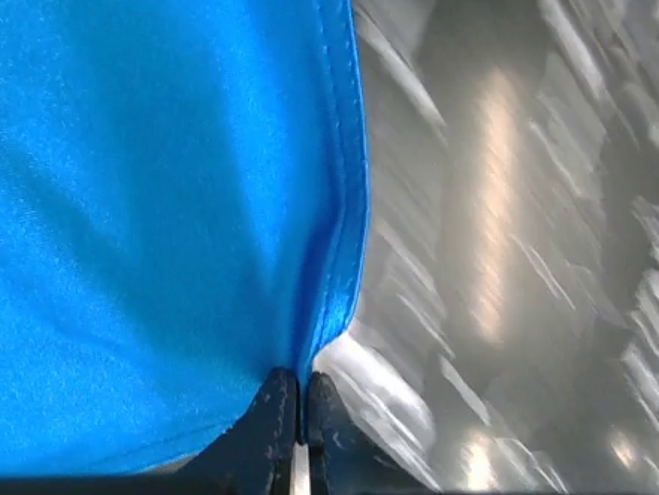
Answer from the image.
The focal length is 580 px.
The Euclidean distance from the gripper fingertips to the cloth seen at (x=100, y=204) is 66 millimetres.
